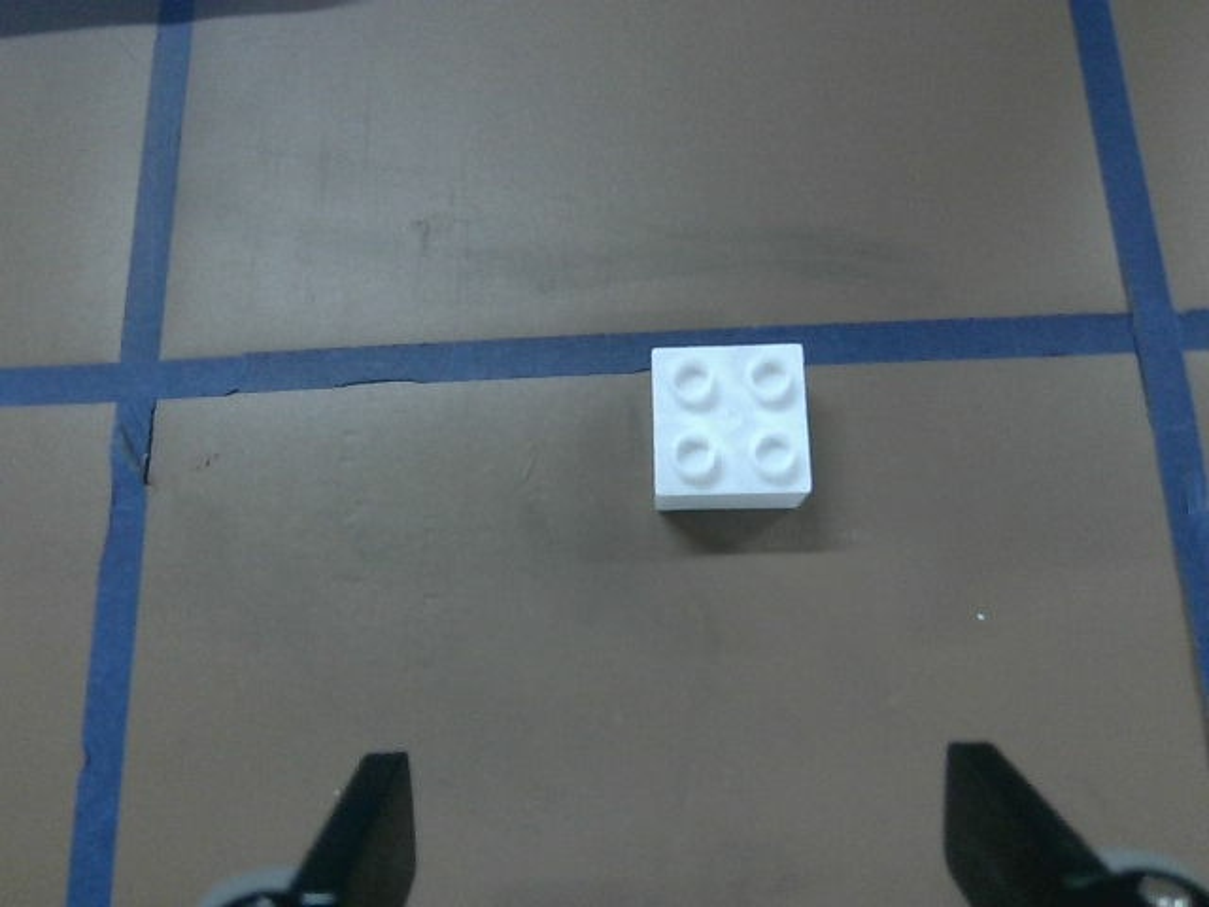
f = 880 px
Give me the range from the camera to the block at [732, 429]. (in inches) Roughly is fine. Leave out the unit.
7
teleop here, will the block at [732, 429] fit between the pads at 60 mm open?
Yes
